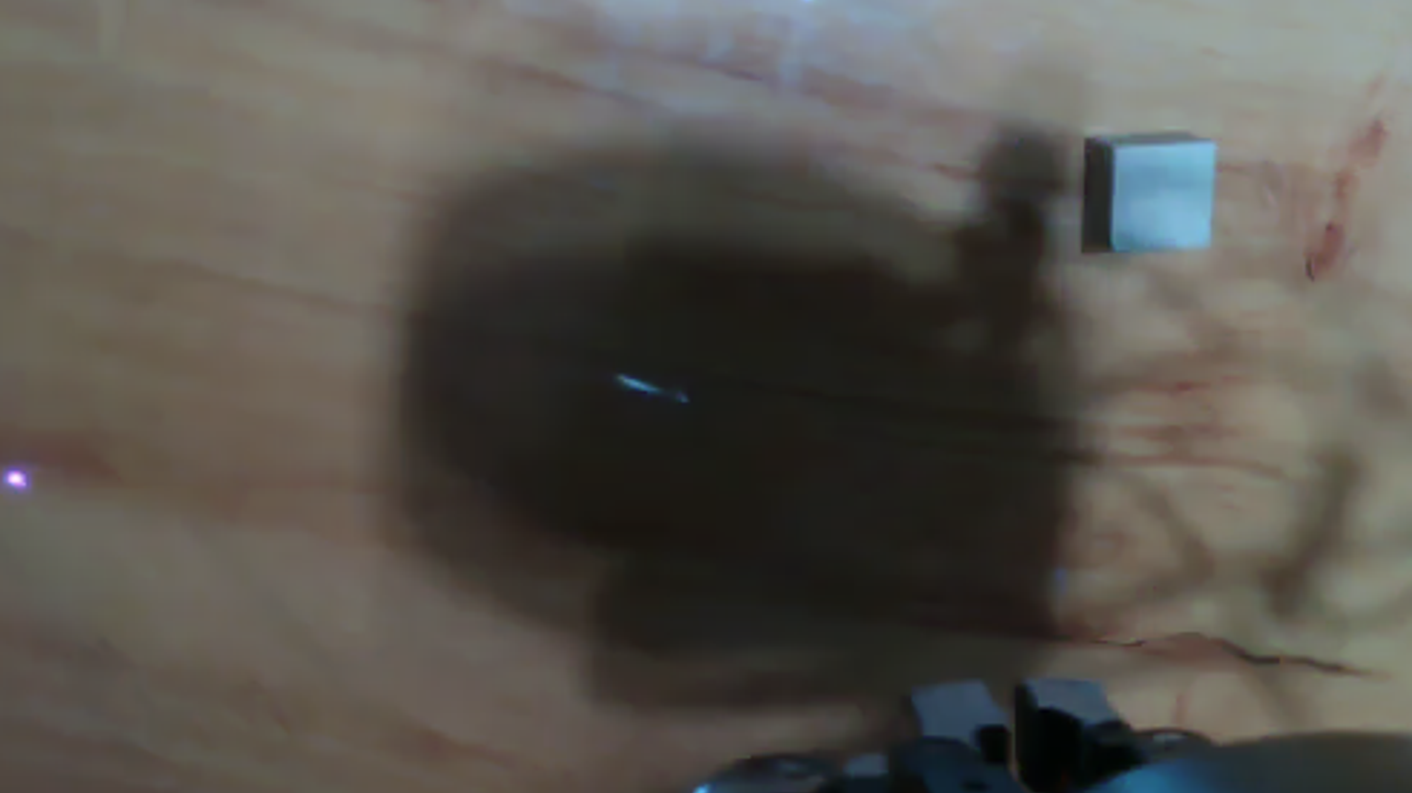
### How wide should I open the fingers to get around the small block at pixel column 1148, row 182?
Around 36 millimetres, I'd say.

